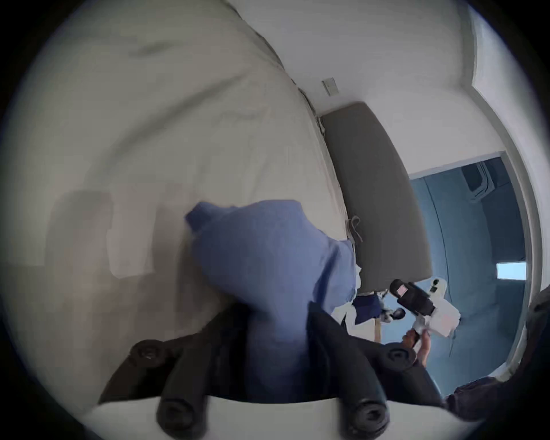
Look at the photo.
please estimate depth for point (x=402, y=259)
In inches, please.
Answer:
That's 28.3 inches.
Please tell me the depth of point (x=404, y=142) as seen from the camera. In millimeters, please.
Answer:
I'd estimate 898 millimeters.
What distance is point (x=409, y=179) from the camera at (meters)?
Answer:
Looks like 0.794 meters.
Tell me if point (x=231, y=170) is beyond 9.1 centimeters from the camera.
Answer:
Yes.
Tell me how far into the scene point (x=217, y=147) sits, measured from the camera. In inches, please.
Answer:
I'd say 6.5 inches.
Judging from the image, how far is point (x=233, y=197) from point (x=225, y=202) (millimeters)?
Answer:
They're about 16 millimeters apart.
